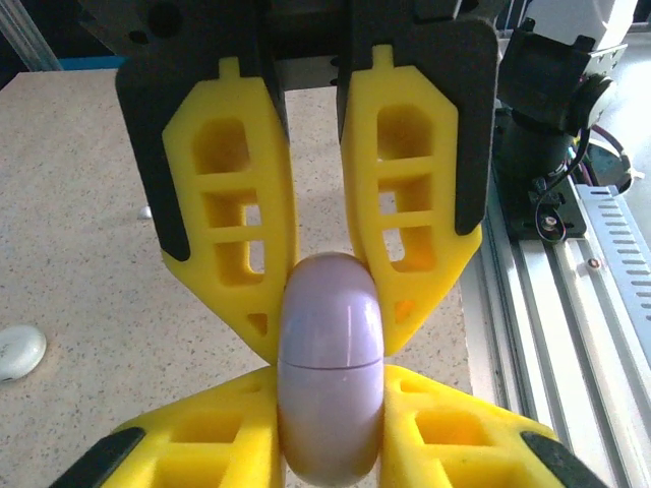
**How much further from the lens than the spot at pixel (x=15, y=422) is the spot at pixel (x=636, y=119) (cm)?**
15.7 centimetres, approximately.

**What's the distance to the lavender charging case near (x=331, y=408) from the camera position (cm)?**
Maybe 6.4 centimetres.

**So how far away from us is the spot at pixel (x=537, y=182) in this picture (cm)?**
40.0 centimetres.

